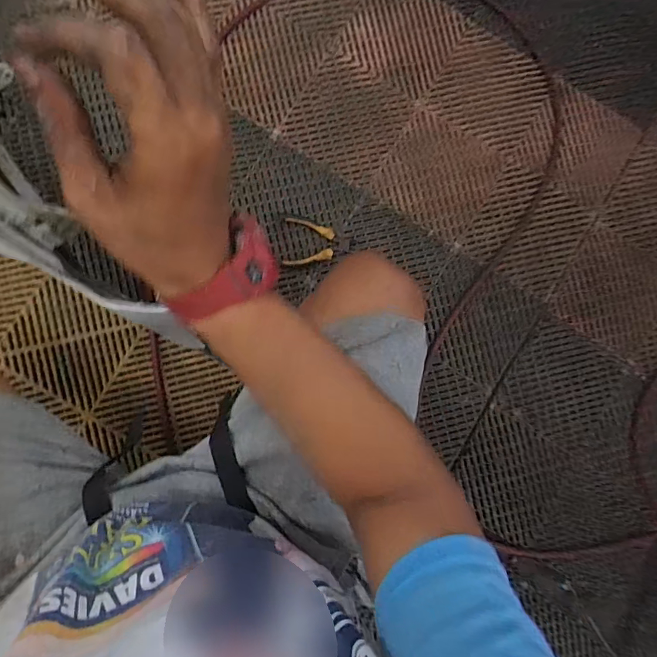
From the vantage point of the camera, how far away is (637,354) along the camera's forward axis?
98.7 cm

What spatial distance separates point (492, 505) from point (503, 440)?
6.73 inches

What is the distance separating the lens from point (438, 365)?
83.8 cm

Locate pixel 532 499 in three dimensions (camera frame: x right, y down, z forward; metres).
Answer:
(0.389, 0.327, 0.878)

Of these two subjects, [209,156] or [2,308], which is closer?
[209,156]

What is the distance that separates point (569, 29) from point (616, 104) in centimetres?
17.2

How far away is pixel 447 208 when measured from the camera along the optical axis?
83.9 centimetres

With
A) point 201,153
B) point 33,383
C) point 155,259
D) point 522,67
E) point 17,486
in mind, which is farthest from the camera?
point 522,67

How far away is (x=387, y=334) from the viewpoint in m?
0.48

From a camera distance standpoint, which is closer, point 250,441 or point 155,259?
point 155,259

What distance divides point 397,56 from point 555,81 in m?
0.31

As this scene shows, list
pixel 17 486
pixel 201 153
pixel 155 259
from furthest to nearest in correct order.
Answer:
1. pixel 17 486
2. pixel 155 259
3. pixel 201 153

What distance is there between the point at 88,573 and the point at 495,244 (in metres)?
0.79

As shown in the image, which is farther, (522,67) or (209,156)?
(522,67)

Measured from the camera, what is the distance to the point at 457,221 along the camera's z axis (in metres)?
0.84

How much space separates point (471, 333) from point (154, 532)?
64.1 cm

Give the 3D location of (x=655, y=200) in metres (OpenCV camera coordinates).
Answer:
(0.641, -0.252, 0.892)

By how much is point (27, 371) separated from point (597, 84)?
3.873ft

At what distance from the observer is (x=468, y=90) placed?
0.86 meters

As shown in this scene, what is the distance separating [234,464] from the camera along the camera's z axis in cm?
48.1

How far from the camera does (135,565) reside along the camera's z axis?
1.182 feet

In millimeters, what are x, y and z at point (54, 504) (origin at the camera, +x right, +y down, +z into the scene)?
(-285, 182, 469)

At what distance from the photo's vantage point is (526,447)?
0.83 m
